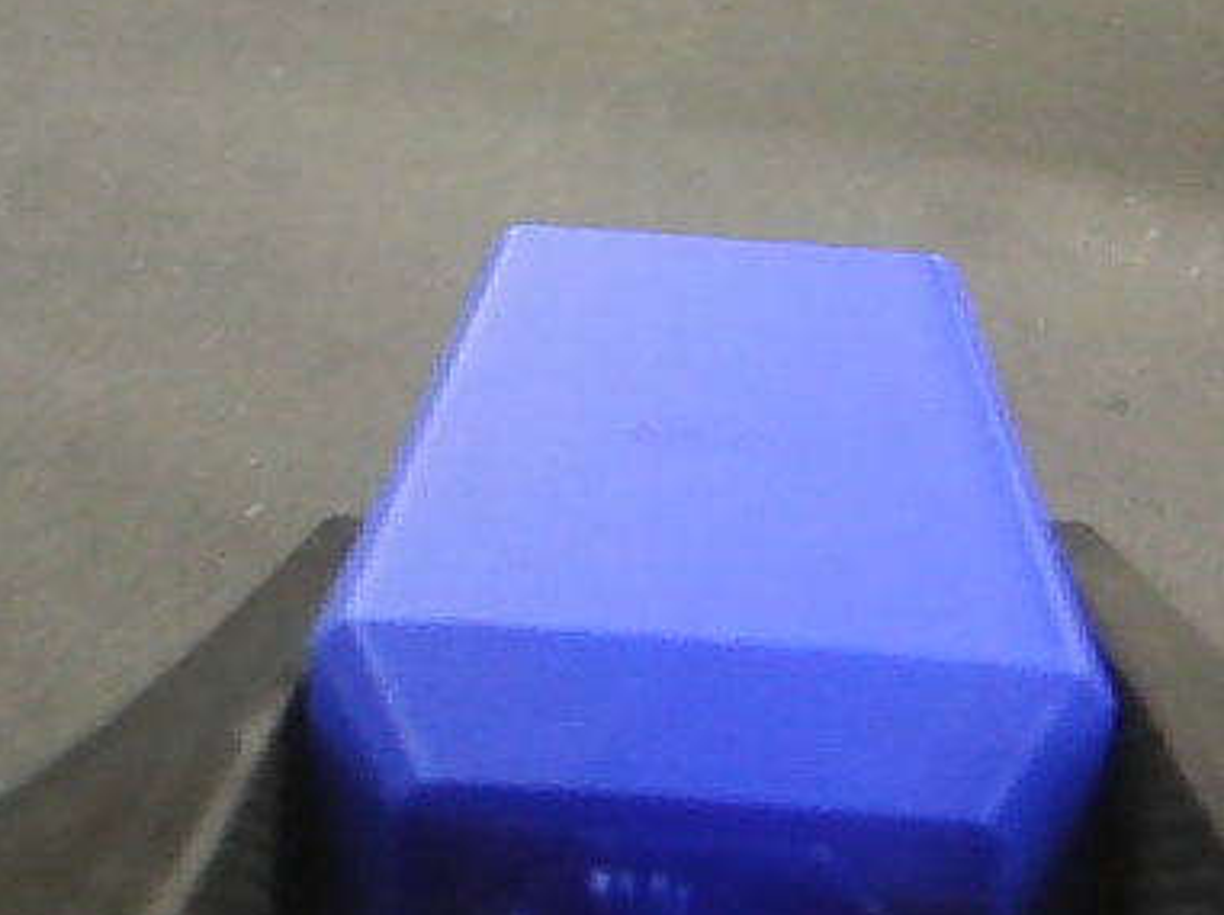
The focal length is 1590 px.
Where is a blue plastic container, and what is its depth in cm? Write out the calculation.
Position in the image: (708, 695)
Endpoints: (316, 645), (1093, 645)
Apparent span = 1093 - 316 = 777 px
Actual span ~ 4.6 cm
Distance from the camera = focal length * actual span / apparent span = 1590 * 4.6 / 777 = 9.4 cm
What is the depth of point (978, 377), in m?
0.131
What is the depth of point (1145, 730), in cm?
9.1
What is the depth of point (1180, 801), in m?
0.085
